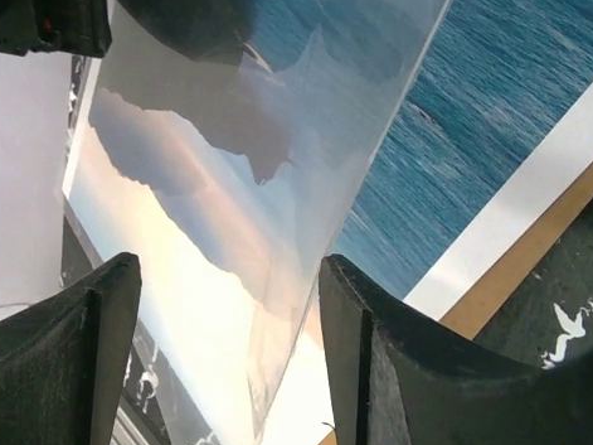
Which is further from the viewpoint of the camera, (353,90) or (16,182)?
(16,182)

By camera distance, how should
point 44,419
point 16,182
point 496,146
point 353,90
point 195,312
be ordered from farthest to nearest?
point 16,182 > point 195,312 > point 353,90 > point 496,146 > point 44,419

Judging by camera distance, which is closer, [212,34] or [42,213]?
[212,34]

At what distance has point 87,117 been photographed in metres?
0.409

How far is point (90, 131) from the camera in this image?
1.349ft

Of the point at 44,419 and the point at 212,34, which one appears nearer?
the point at 44,419

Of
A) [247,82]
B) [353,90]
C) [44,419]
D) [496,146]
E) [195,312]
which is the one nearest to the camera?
[44,419]

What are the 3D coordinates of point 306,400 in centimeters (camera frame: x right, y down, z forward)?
(0.5, 9.7, 30.3)

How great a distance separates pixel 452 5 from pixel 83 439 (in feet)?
0.607

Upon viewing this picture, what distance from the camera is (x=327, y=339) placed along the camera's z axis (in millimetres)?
129

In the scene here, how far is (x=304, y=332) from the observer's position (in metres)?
0.293

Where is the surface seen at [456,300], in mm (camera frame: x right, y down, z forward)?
(65, 32, 229)

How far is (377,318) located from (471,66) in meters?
0.138

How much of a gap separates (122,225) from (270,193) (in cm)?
16.5

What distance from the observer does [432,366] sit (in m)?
0.073

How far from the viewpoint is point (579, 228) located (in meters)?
0.194

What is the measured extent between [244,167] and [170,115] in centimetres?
7.3

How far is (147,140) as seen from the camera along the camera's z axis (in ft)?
1.167

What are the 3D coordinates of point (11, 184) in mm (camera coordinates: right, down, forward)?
(-259, -34, 476)

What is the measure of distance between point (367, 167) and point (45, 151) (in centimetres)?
36.2

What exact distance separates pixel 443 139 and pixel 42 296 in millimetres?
492

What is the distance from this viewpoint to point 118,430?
1.610 feet

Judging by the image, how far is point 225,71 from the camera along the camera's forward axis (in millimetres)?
290
